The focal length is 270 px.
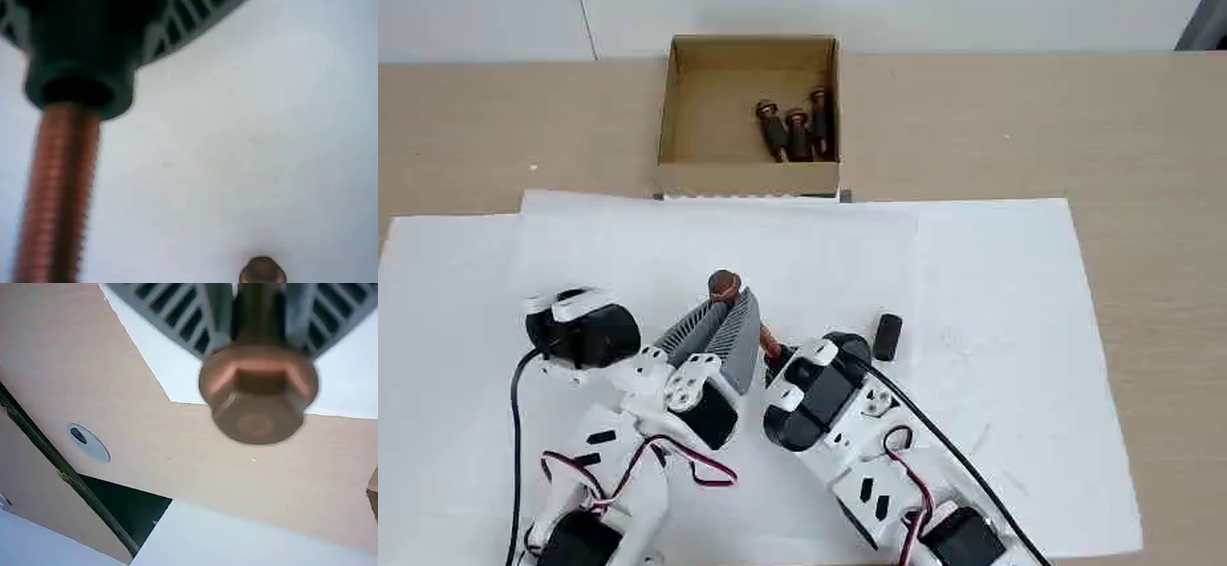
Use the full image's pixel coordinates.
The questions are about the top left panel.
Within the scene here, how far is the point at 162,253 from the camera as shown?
7.39 inches

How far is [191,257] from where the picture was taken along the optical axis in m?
0.189

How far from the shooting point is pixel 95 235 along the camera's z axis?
0.188 meters

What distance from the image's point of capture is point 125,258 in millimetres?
187

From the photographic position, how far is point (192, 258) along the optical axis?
7.44 inches

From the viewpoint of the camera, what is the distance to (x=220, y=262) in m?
0.192

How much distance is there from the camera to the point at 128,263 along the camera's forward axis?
0.612 ft

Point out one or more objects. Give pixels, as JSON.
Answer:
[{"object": "black sleeve", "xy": [77, 88]}]
